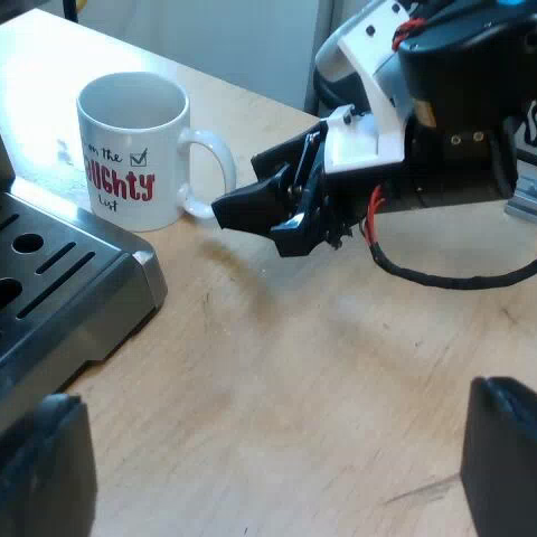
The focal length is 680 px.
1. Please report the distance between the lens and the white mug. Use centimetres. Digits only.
46.5
